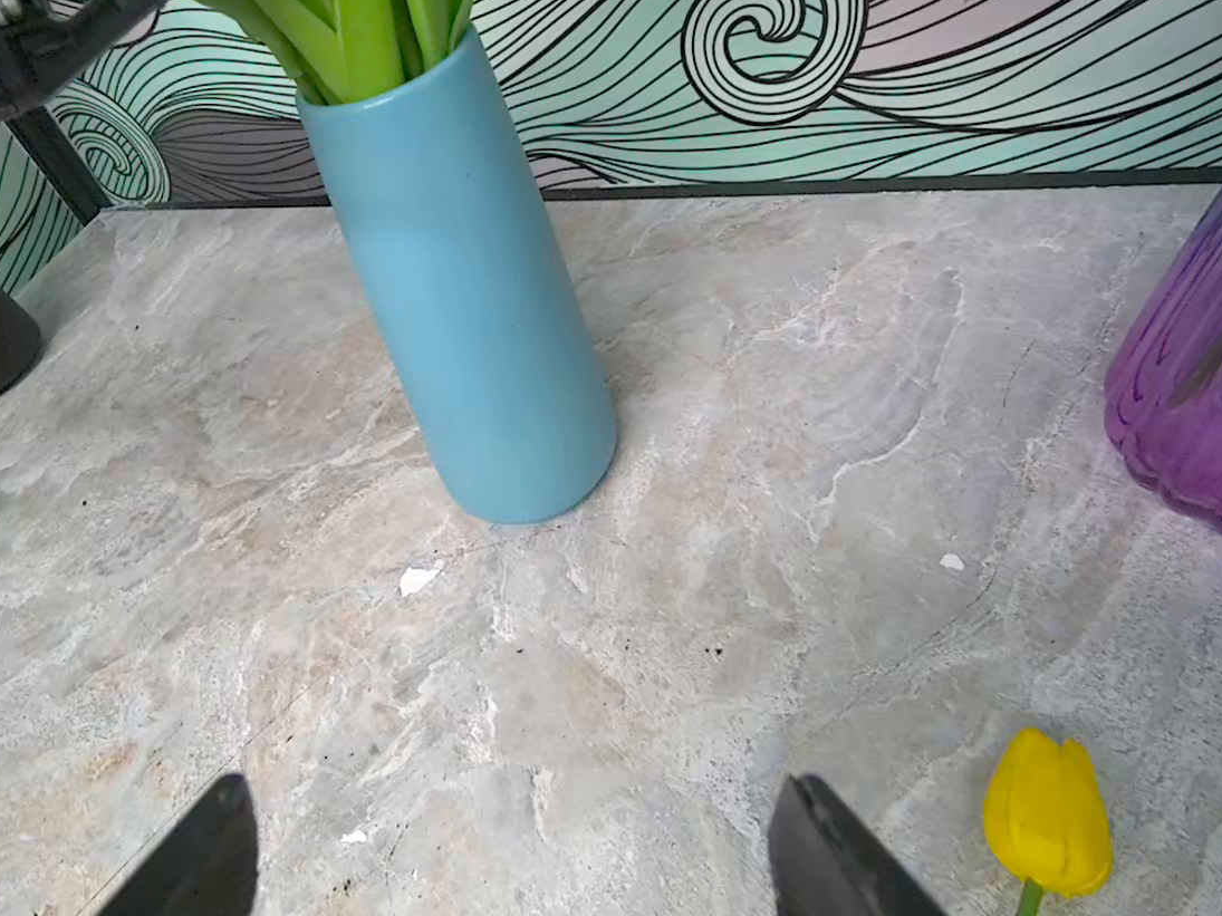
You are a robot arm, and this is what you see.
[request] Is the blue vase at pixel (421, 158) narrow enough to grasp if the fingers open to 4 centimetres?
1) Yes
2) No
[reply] 2
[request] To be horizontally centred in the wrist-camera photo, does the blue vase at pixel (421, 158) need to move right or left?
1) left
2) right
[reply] 2
